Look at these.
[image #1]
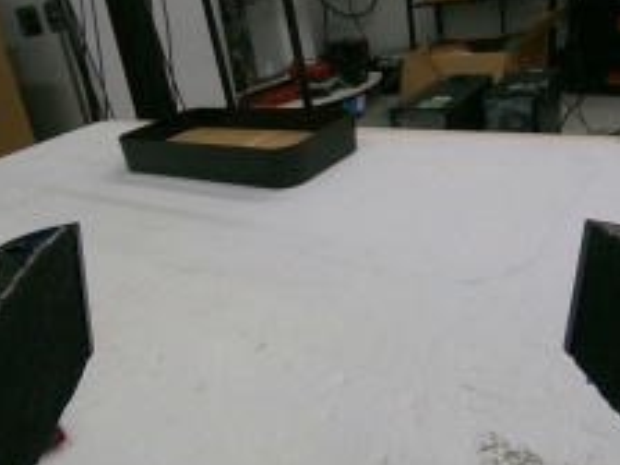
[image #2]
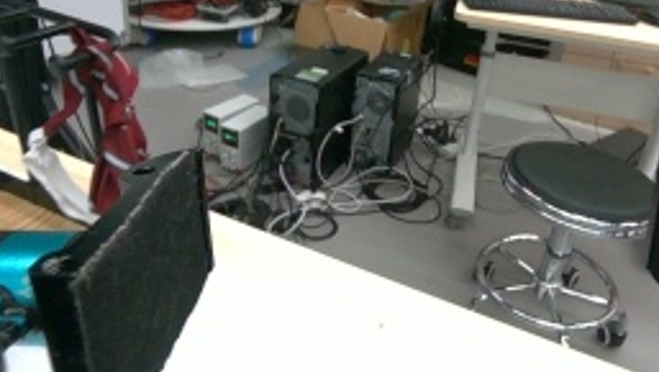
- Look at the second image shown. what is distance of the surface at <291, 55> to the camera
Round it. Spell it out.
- two hundred ninety-five centimetres
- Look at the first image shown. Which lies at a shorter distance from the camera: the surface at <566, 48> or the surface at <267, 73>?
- the surface at <566, 48>
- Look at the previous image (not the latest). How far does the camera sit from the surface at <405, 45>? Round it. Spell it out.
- three hundred fifty-three centimetres
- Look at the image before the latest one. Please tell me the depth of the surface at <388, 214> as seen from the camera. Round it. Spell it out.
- thirty-six centimetres
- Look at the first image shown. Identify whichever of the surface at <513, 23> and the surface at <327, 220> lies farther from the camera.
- the surface at <513, 23>
